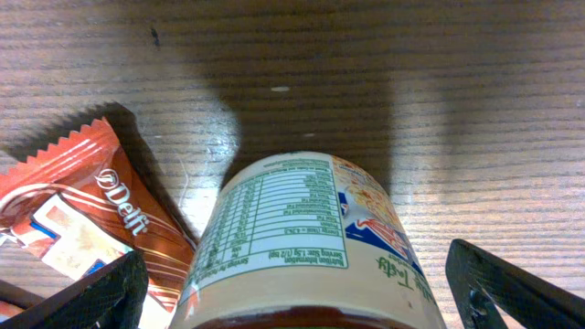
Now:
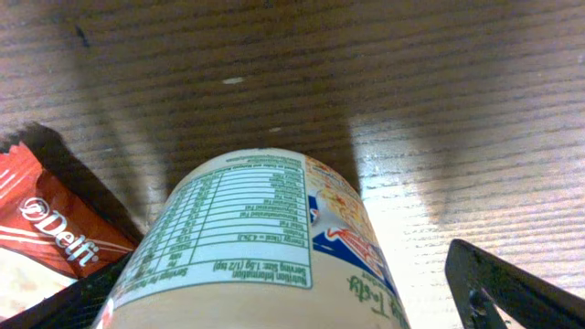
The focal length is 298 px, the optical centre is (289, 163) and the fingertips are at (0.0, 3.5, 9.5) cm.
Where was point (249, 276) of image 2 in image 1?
[297, 261]
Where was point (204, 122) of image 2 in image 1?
[249, 121]
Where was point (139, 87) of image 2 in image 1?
[197, 85]
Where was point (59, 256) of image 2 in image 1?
[119, 223]
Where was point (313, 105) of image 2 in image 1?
[346, 117]
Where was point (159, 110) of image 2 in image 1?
[210, 107]
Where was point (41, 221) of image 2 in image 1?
[110, 190]
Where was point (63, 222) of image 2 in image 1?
[127, 194]
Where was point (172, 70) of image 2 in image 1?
[228, 74]
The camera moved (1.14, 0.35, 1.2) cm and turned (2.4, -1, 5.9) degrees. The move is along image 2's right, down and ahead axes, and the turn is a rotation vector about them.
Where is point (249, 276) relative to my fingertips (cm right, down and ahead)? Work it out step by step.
Match in image 1: (297, 261)
Lens distortion: small
Without the rotation = (297, 261) rotated by (-2.4, 1, -5.9) degrees = (313, 273)
Parallax in x = 313 − 249 = 64 px
Pixels from centre = 313 − 289 = 24 px
Depth = (focal length × move right − pixels from centre × move ahead) / parallax = (298 × 1.14 − 24 × 1.2) / 64 = (339.72 − 28.8) / 64 = 310.92 / 64 = 4.9 cm
Right of the camera = (x − centre x) × depth / focal length = (249 − 289) × 4.9 / 298 = -0.7 cm
Down from the camera = (y − centre y) × depth / focal length = (276 − 163) × 4.9 / 298 = 1.9 cm
From the fingertips = (right, down, depth) − fingertips = (-0.7, 1.9, 4.9) − (0.0, 3.5, 9.5) = (-0.7, -1.6, -4.6) cm
Would closing now pinch that exact spot? no
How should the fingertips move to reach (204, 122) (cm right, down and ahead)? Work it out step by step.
Match in image 1: (249, 121)
Lens distortion: small
Without the rotation = (249, 121) rotated by (-2.4, 1, -5.9) degrees = (251, 138)
Parallax in x = 251 − 204 = 47 px
Pixels from centre = 251 − 289 = -38 px
Depth = (focal length × move right − pixels from centre × move ahead) / parallax = (298 × 1.14 − (-38) × 1.2) / 47 = (339.72 − (-45.6)) / 47 = 385.32 / 47 = 8.2 cm
Right of the camera = (x − centre x) × depth / focal length = (204 − 289) × 8.2 / 298 = -2.3 cm
Down from the camera = (y − centre y) × depth / focal length = (122 − 163) × 8.2 / 298 = -1.1 cm
From the fingertips = (right, down, depth) − fingertips = (-2.3, -1.1, 8.2) − (0.0, 3.5, 9.5) = (-2.3, -4.6, -1.3) cm
Would closing now pinch that exact spot? no
